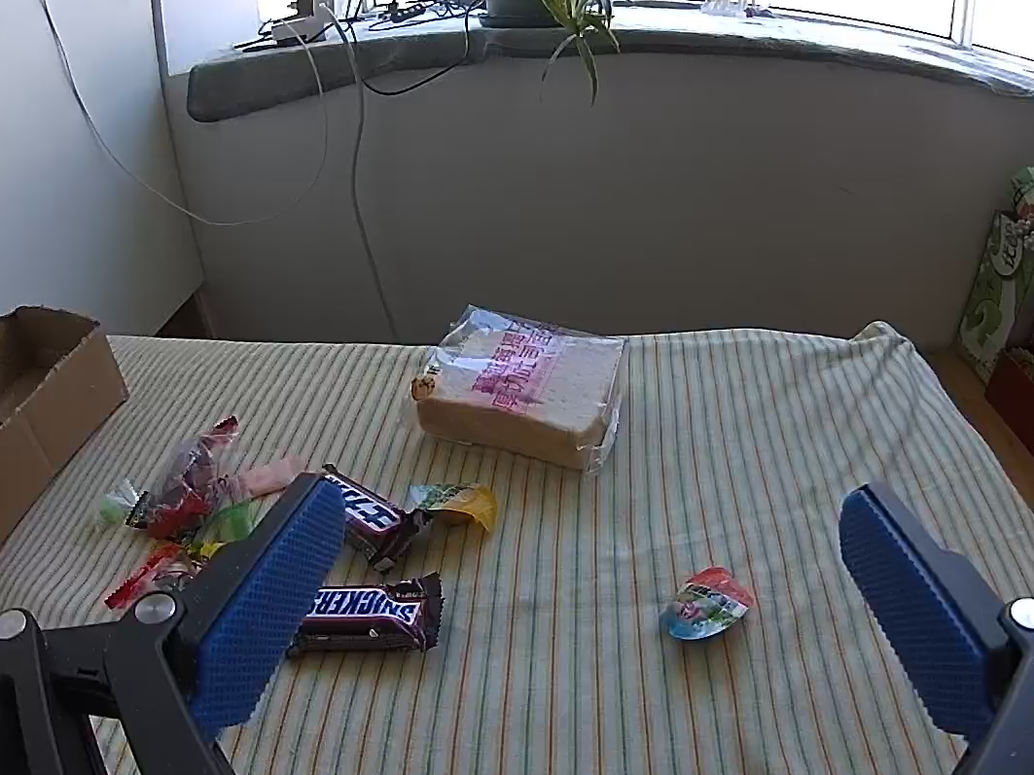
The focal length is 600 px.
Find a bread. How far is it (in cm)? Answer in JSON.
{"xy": [515, 386], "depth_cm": 32.5}
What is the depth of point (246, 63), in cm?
62.0
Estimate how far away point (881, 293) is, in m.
0.798
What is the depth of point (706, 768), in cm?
17.7
